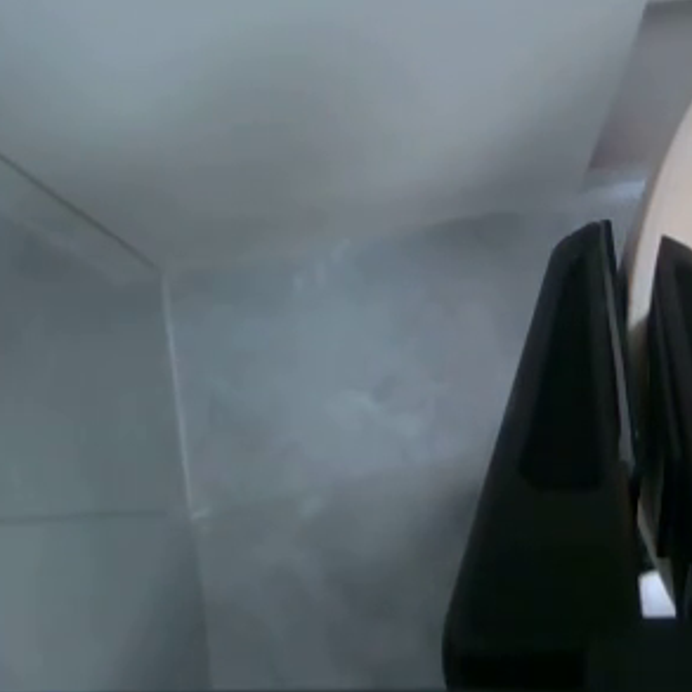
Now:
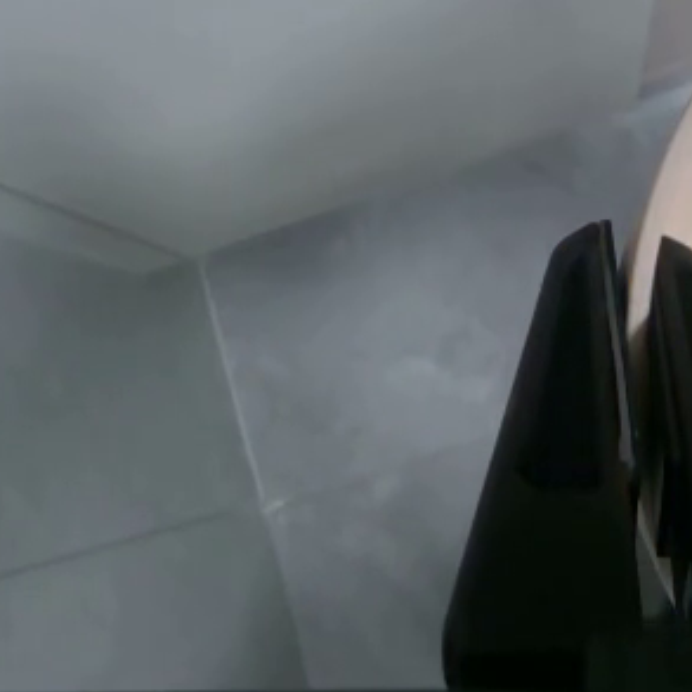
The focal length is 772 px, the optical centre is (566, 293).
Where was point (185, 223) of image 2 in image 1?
[176, 243]
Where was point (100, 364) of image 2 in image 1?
[78, 359]
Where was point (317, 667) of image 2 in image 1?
[221, 674]
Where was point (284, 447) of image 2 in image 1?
[220, 460]
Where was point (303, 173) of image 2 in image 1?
[291, 214]
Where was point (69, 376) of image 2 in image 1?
[54, 365]
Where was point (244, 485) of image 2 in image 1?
[178, 491]
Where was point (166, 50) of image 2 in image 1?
[227, 104]
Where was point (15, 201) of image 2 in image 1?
[48, 205]
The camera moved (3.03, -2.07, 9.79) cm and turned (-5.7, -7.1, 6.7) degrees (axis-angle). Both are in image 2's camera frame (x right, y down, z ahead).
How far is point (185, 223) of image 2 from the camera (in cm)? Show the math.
Same point in image 1: (176, 243)
Lens distortion: small
Without the rotation = (176, 243) rotated by (5.7, 7.1, -6.7) degrees = (279, 209)
Disparity in x = 279 - 185 = 94 px
Pixels from centre = 279 - 566 = -287 px
Depth = (focal length · move right - pixels from centre · move ahead) / disparity = (772 · 3.03 - (-287) · 9.79) / 94 = (2339.16 - (-2809.73)) / 94 = 5148.89 / 94 = 54.8 cm
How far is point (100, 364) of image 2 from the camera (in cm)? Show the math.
Same point in image 1: (78, 359)
Lens distortion: small
Without the rotation = (78, 359) rotated by (5.7, 7.1, -6.7) degrees = (211, 327)
Disparity in x = 211 - 100 = 111 px
Pixels from centre = 211 - 566 = -355 px
Depth = (focal length · move right - pixels from centre · move ahead) / disparity = (772 · 3.03 - (-355) · 9.79) / 111 = (2339.16 - (-3475.45)) / 111 = 5814.61 / 111 = 52.4 cm
